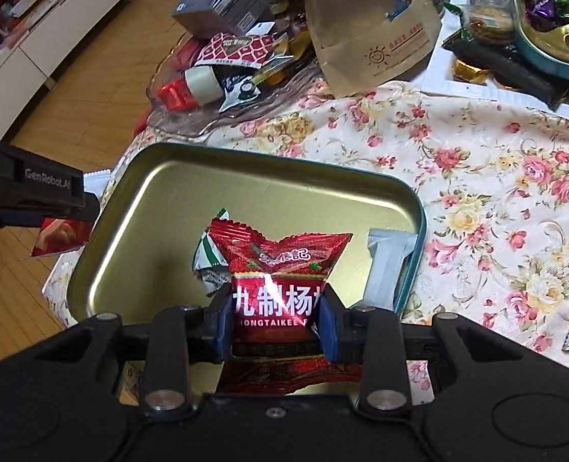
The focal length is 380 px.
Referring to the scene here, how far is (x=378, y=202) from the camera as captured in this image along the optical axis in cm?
29.5

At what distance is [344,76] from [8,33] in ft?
6.40

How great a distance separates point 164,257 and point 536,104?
1.210ft

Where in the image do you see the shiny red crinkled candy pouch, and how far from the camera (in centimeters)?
(277, 273), 12.7 centimeters

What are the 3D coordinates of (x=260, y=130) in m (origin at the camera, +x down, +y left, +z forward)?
(-0.097, 0.023, 0.355)

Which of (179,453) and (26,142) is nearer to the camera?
(179,453)

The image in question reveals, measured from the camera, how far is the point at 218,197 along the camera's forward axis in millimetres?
356

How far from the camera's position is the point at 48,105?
141.4cm

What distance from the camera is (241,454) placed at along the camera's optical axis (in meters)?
0.05

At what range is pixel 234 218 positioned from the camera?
339mm

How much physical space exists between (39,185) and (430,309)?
24.5 cm

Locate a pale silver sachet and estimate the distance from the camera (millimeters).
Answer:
(388,268), 251 millimeters

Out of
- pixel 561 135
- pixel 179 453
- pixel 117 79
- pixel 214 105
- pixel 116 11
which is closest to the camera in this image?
pixel 179 453

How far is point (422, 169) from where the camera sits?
298 mm

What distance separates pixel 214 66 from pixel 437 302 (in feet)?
1.08

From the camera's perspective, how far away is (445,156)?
0.29 meters

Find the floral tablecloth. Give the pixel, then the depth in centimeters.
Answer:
(522, 192), 25.5 centimeters

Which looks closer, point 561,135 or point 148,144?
point 561,135

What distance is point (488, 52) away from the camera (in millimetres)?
291

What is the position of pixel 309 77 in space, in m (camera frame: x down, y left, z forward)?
(-0.157, -0.026, 0.365)
